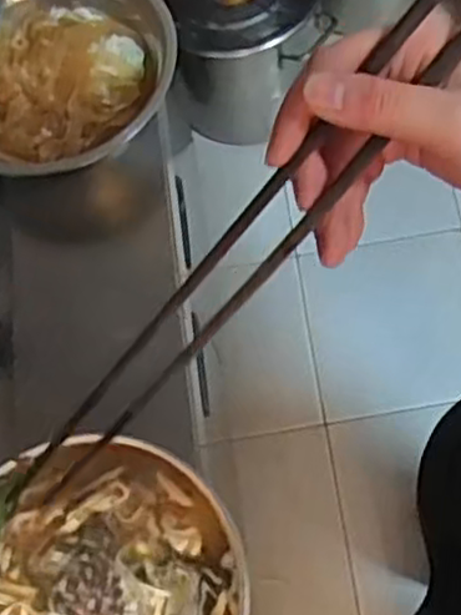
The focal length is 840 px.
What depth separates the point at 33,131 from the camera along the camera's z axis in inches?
25.41

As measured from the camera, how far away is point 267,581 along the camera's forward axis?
1257 mm

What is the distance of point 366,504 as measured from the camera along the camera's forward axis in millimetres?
1303

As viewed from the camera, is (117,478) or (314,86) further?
(117,478)

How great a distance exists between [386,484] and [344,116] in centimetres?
108.6

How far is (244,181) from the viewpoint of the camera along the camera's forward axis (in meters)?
1.533

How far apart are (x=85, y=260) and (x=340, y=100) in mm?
395

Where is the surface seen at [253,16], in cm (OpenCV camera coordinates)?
(3.5, -44.8, 126.2)

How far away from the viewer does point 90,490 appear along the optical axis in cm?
50.0

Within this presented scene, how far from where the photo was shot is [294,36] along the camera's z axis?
1279 mm

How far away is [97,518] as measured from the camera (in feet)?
1.625

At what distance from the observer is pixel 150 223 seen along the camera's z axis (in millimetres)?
679

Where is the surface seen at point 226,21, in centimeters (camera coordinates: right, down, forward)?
(-0.7, -45.2, 129.8)

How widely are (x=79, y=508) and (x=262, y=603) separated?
0.822 meters

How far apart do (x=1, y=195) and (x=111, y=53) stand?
0.470 ft

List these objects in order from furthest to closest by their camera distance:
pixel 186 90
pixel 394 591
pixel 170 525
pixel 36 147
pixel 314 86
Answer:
pixel 186 90
pixel 394 591
pixel 36 147
pixel 170 525
pixel 314 86

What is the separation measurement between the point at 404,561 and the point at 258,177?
2.314 ft

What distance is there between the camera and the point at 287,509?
129.8 cm

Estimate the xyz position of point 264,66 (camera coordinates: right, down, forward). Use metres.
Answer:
(0.058, -0.413, 1.410)

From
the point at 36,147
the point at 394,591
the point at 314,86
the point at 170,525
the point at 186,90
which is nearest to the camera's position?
the point at 314,86

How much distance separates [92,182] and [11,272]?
0.100 meters

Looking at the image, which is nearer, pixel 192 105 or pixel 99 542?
pixel 99 542

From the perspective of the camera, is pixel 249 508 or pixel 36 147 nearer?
pixel 36 147
